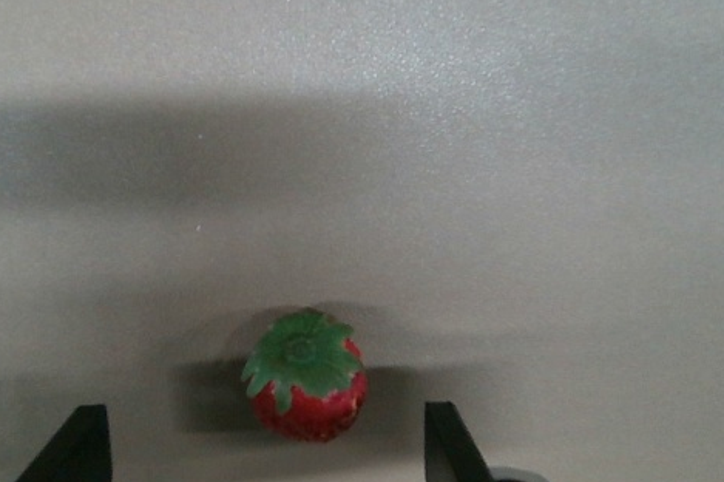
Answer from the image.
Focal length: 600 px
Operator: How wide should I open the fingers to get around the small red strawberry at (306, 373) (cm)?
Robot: 3.0
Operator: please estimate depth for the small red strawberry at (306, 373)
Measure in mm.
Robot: 147
